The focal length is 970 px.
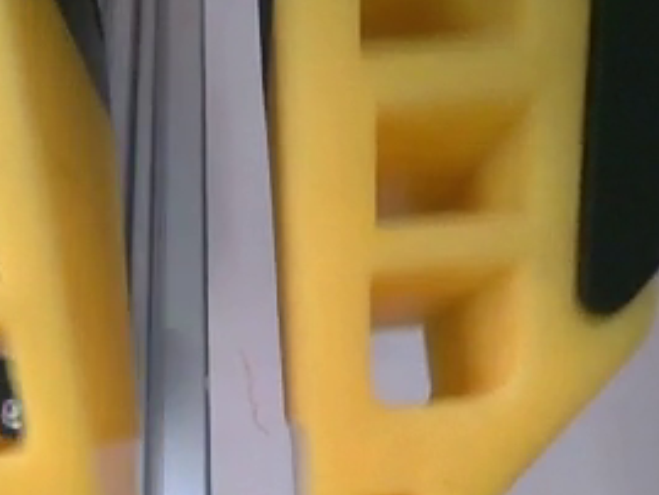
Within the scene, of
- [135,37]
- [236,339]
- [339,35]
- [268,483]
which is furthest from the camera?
[135,37]

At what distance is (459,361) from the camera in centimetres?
7.8

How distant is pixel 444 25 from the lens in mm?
71

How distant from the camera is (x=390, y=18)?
0.230ft

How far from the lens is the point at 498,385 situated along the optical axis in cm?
7.0

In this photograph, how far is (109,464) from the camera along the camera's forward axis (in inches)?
2.86

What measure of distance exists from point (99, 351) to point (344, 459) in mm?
22

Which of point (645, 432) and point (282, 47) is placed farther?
point (645, 432)

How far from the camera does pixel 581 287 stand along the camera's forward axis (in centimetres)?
6.8

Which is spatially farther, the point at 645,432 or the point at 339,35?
the point at 645,432

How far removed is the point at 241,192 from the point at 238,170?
1.5 cm

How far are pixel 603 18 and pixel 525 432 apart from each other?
1.12 inches

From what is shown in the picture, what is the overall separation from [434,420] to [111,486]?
0.026m

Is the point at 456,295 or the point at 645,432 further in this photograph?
the point at 645,432

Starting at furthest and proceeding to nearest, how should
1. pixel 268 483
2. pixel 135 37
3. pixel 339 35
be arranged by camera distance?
pixel 135 37 → pixel 268 483 → pixel 339 35

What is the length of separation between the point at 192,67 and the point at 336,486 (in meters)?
0.525

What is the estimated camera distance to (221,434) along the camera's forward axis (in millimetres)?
435

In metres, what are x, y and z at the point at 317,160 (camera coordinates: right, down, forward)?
(-0.001, -0.005, 0.064)

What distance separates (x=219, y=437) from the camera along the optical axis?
17.09 inches

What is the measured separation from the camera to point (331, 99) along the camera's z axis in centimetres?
6.3

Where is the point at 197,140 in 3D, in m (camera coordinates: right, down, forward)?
(-0.073, -0.058, 0.540)

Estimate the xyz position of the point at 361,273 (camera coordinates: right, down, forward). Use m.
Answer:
(0.002, 0.002, 0.065)
